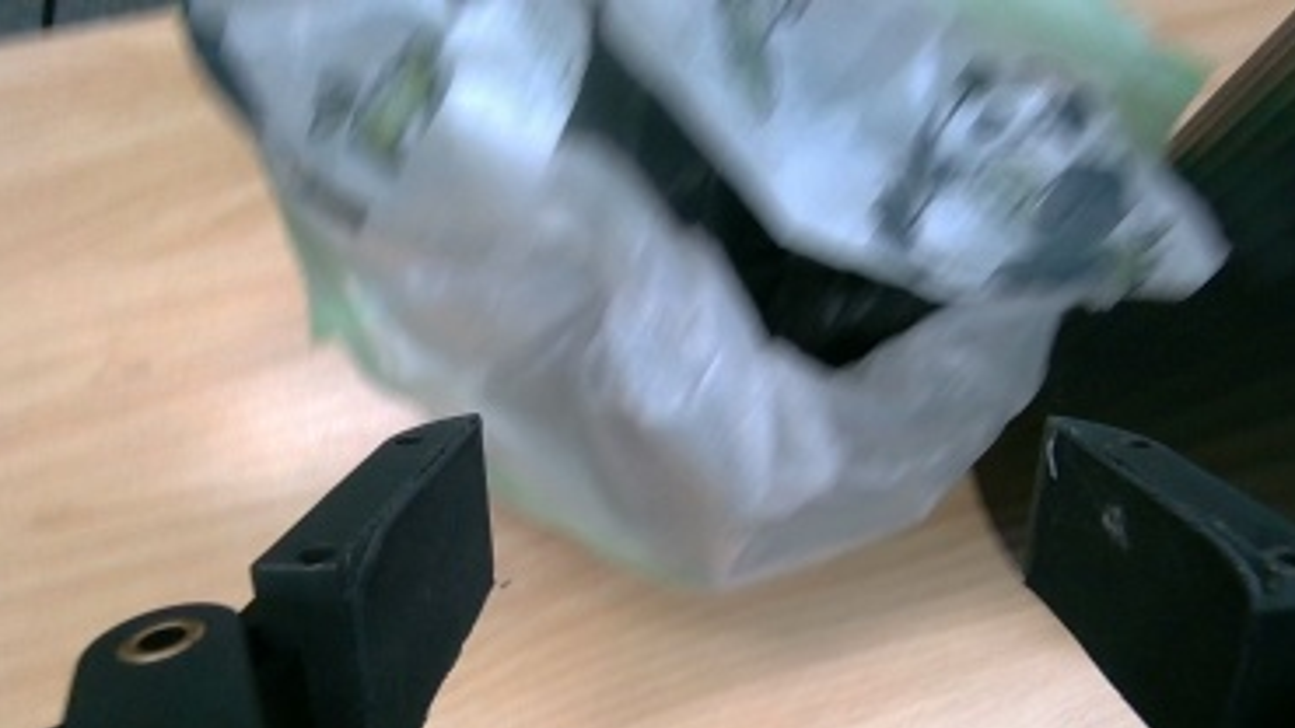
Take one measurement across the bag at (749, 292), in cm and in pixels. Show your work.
Physical size ≈ 23.6 cm
Edge pixels: (309, 292), (1191, 292)
Size in pixels = 1191 - 309 = 882 px
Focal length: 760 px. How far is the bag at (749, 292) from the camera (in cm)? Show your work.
Depth = focal length × physical size / size in pixels = 760 × 23.6 / 882 = 20.3 cm
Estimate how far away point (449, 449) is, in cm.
9.0
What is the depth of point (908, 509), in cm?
25.9
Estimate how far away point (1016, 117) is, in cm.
18.1
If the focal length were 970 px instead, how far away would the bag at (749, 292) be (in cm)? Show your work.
Depth = focal length × physical size / size in pixels = 970 × 23.6 / 882 = 26.0 cm
